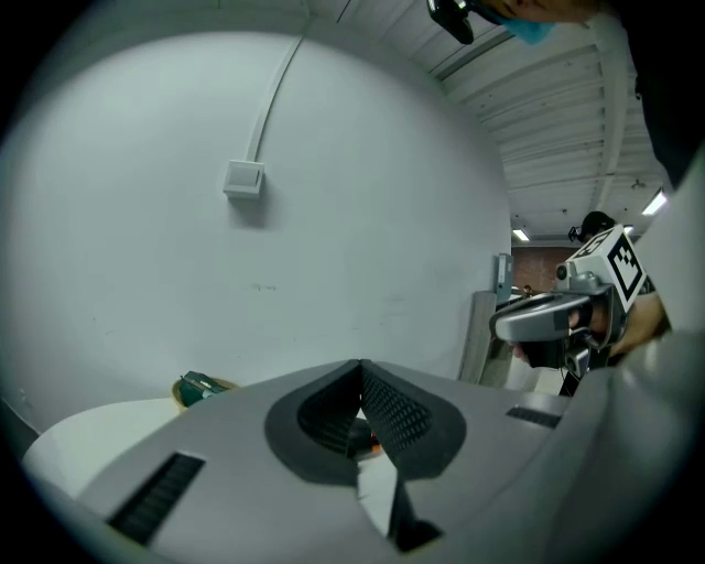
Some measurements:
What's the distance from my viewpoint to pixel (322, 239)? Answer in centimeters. 46 centimeters
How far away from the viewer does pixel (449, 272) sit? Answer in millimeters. 735 millimeters
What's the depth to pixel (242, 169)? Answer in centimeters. 31 centimeters
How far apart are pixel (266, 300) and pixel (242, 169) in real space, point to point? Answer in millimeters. 334 millimeters
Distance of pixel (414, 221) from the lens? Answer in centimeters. 61 centimeters
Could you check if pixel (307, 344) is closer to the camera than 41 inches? Yes
